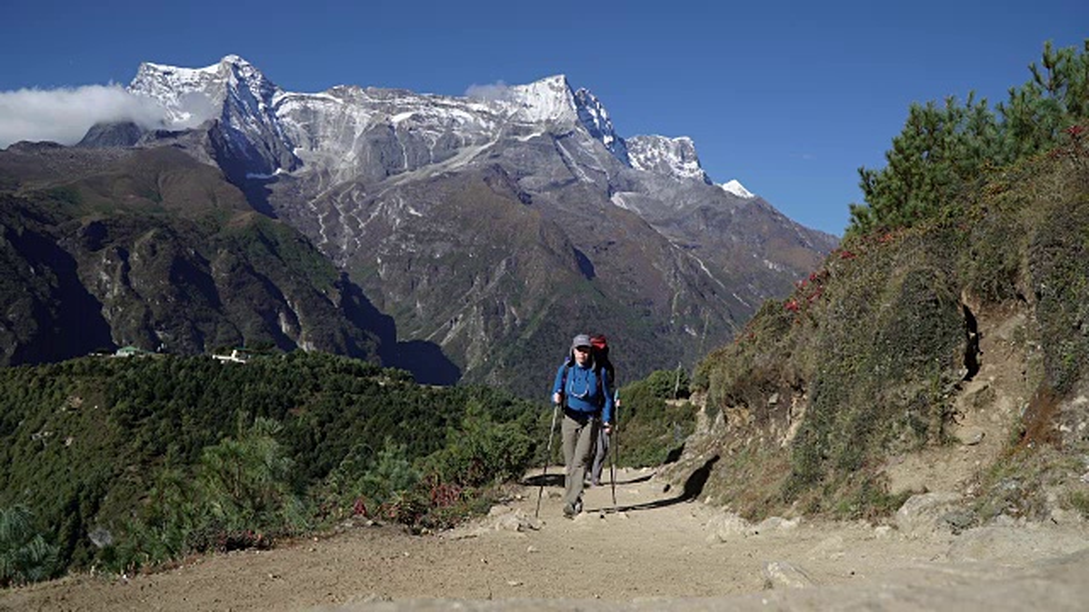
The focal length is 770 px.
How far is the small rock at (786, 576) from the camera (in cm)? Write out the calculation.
Edge pixels: (765, 577), (811, 579)
True size ≈ 36.9 cm
Size in the image = √((811 − 765)² + (579 − 577)²) = 46 px
Distance from the camera = focal length × true size ÷ size in the image = 770 × 36.9 ÷ 46 = 617.7 cm
